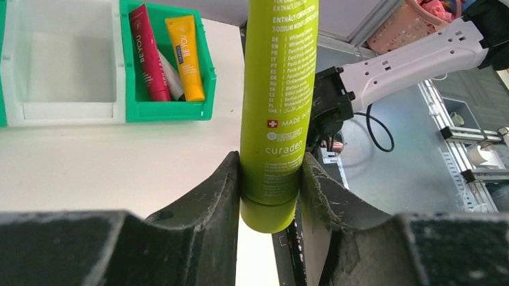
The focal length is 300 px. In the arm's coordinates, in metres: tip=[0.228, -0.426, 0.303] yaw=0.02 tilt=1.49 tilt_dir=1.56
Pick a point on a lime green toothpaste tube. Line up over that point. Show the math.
Lime green toothpaste tube: at (284, 4)
Spot straight below the gripper: (176, 257)
Offset right in the picture ≈ -0.030 m, ignoring height (the point only appears right of the landing spot because of the viewpoint)
Offset up in the picture ≈ 0.008 m
Picture right, in the arm's axes = (cos(yaw), sin(yaw)) = (cos(0.02), sin(0.02)) = (1.000, 0.020)
Picture up, in the arm's axes = (-sin(yaw), cos(yaw)) = (-0.020, 1.000)
Move = offset right · picture right + offset up · picture up = -0.030 · (1.000, 0.020) + 0.008 · (-0.020, 1.000) = (-0.030, 0.007) m
Goal = tip + move = (0.228, -0.426) + (-0.030, 0.007) = (0.198, -0.419) m
Distance to move = √((-0.030)² + 0.007²) = 0.031 m
Lined up before moving (within 0.02 m)? 0.031 ≥ 0.02, so no
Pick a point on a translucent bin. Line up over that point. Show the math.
Translucent bin: at (62, 68)
Spot straight below the gripper: (176, 257)
Offset right in the picture ≈ -0.207 m
Offset up in the picture ≈ 0.234 m
Picture right, in the arm's axes = (cos(yaw), sin(yaw)) = (cos(0.02), sin(0.02)) = (1.000, 0.020)
Picture up, in the arm's axes = (-sin(yaw), cos(yaw)) = (-0.020, 1.000)
Move = offset right · picture right + offset up · picture up = -0.207 · (1.000, 0.020) + 0.234 · (-0.020, 1.000) = (-0.212, 0.230) m
Goal = tip + move = (0.228, -0.426) + (-0.212, 0.230) = (0.016, -0.196) m
Distance to move = √((-0.212)² + 0.230²) = 0.313 m
Lined up before moving (within 0.02 m)? 0.313 ≥ 0.02, so no
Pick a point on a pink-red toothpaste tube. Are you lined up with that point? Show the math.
Pink-red toothpaste tube: at (146, 51)
Spot straight below the gripper: (176, 257)
Offset right in the picture ≈ -0.103 m
Offset up in the picture ≈ 0.261 m
Picture right, in the arm's axes = (cos(yaw), sin(yaw)) = (cos(0.02), sin(0.02)) = (1.000, 0.020)
Picture up, in the arm's axes = (-sin(yaw), cos(yaw)) = (-0.020, 1.000)
Move = offset right · picture right + offset up · picture up = -0.103 · (1.000, 0.020) + 0.261 · (-0.020, 1.000) = (-0.108, 0.259) m
Goal = tip + move = (0.228, -0.426) + (-0.108, 0.259) = (0.120, -0.167) m
Distance to move = √((-0.108)² + 0.259²) = 0.281 m
Lined up (within 0.02 m)? 0.281 ≥ 0.02, so no
